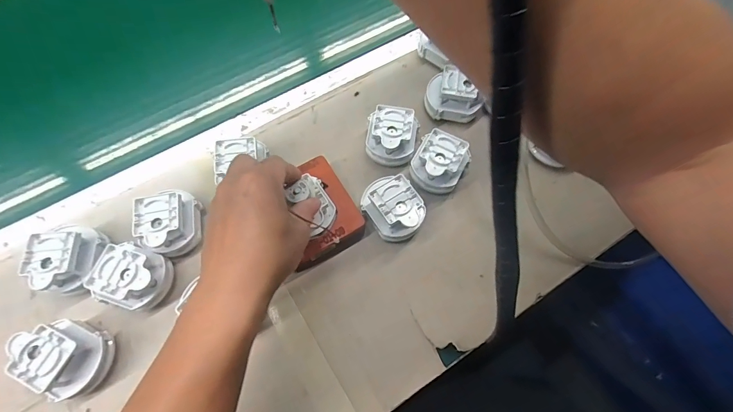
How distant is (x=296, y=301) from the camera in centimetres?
38.0

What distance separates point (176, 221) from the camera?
0.364 metres

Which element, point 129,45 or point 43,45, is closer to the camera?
point 43,45

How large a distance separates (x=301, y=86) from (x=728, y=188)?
0.439 m

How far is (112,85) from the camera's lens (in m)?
0.977

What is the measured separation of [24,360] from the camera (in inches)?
12.31

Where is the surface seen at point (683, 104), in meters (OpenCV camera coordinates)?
(0.162, -0.052, 0.184)

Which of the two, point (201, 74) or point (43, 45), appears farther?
point (201, 74)

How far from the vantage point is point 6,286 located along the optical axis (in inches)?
15.16

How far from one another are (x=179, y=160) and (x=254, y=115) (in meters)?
0.109

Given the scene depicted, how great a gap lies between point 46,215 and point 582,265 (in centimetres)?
60.7

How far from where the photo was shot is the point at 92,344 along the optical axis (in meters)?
0.338

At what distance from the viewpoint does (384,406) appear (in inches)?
13.59

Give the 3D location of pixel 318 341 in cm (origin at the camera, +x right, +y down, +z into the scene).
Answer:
(-4.9, 13.8, 36.8)

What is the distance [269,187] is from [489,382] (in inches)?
13.47

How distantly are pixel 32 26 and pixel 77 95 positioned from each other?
0.595 ft

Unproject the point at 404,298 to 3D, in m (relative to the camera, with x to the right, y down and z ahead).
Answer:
(0.041, 0.098, 0.387)

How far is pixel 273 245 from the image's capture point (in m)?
0.257

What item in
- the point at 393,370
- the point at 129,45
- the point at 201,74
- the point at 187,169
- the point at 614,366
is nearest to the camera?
the point at 393,370

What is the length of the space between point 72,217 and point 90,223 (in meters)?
0.024

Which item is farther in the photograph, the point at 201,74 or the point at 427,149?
the point at 201,74

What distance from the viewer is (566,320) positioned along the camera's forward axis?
86.1cm

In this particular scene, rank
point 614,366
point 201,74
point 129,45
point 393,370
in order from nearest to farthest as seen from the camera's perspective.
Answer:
point 393,370, point 614,366, point 129,45, point 201,74
